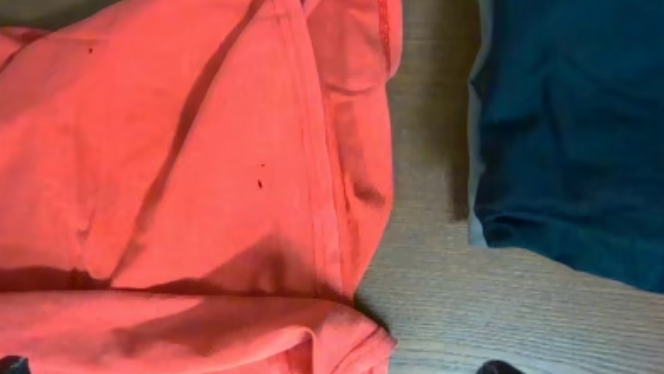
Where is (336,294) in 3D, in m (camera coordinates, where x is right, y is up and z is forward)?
(0.001, -0.061, 0.313)

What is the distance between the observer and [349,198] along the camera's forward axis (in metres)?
0.315

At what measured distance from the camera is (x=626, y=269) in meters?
0.279

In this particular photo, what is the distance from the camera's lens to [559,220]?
26.5cm

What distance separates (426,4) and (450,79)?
0.046 meters

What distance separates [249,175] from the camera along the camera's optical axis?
30.7cm

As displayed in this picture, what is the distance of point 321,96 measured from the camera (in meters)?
0.305

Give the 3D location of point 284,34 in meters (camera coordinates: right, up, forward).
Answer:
(-0.027, 0.085, 0.302)

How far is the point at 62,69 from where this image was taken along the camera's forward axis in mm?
300

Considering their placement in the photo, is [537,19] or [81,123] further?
[81,123]

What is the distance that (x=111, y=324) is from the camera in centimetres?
30.3

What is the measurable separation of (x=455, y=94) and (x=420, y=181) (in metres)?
0.054

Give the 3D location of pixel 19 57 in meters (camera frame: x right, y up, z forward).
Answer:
(-0.184, 0.077, 0.298)

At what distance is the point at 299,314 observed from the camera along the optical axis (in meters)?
0.293

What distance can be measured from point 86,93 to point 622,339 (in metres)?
0.342

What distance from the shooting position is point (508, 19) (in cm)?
27.8

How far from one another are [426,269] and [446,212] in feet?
0.117

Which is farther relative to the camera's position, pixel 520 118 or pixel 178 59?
pixel 178 59

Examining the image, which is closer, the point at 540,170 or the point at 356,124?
the point at 540,170

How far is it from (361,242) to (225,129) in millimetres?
101

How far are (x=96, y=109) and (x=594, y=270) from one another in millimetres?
277
